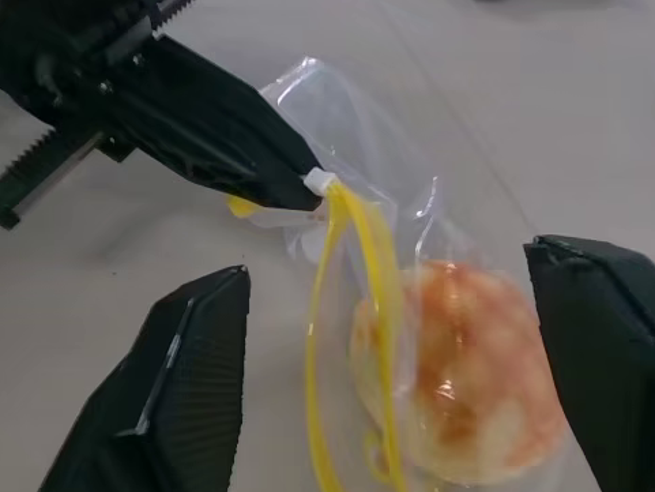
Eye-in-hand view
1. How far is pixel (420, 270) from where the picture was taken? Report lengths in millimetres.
242 mm
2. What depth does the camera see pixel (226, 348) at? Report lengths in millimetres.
87 mm
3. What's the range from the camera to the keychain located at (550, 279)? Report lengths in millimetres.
I don't see the keychain anywhere in the frame.
